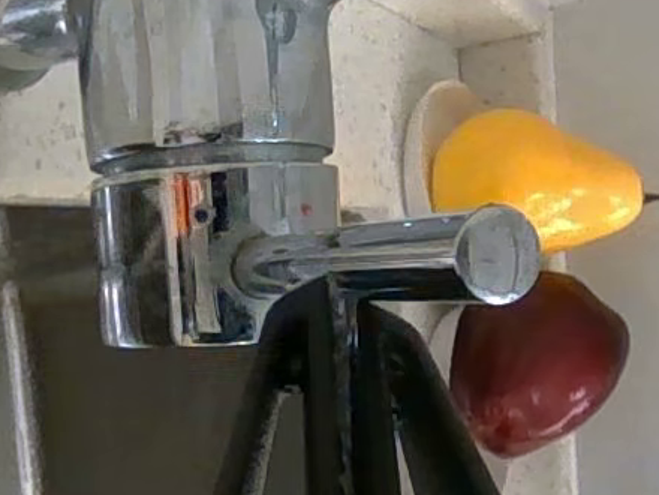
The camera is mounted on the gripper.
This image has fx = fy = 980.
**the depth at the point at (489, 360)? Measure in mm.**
It's roughly 451mm from the lens.

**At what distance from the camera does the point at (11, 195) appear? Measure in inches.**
Maybe 9.2in.

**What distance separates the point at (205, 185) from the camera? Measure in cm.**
It's 17.9cm away.

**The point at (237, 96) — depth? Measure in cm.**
Looks like 18.1cm.

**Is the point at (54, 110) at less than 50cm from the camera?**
Yes

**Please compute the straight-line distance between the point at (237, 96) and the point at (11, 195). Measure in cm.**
It's about 8.2cm.

